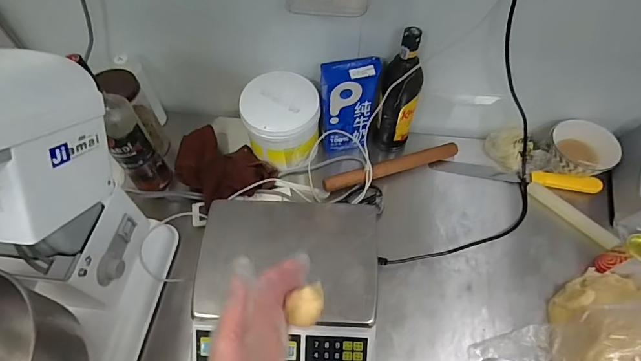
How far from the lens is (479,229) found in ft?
2.449

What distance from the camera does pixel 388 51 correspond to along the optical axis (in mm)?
725

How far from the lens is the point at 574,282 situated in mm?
668

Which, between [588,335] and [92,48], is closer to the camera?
[588,335]

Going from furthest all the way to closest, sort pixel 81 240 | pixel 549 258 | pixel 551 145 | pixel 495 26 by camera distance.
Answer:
pixel 551 145 > pixel 549 258 > pixel 495 26 > pixel 81 240

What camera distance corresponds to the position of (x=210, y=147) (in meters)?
0.803

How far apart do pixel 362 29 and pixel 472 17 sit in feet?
0.626

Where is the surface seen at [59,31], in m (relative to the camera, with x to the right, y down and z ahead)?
(-0.531, -0.302, 0.775)

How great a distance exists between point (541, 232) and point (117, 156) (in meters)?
0.819

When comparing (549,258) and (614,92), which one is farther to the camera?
(614,92)

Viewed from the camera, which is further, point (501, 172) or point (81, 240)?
point (501, 172)

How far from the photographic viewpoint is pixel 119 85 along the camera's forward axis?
75.4cm

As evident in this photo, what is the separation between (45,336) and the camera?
0.472 metres

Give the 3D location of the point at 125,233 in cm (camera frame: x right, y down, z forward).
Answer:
(-32.0, 8.6, 62.4)

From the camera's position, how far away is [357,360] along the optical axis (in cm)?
55.8

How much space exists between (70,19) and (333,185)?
23.99 inches

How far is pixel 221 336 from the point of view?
0.332 metres

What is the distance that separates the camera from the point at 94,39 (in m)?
0.774

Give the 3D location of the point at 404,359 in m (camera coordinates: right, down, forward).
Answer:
(0.136, 0.291, 0.622)

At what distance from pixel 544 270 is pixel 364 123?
440mm

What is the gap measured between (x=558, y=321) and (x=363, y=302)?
344 millimetres

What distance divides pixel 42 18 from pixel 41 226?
524 mm

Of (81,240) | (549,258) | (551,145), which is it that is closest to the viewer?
(81,240)
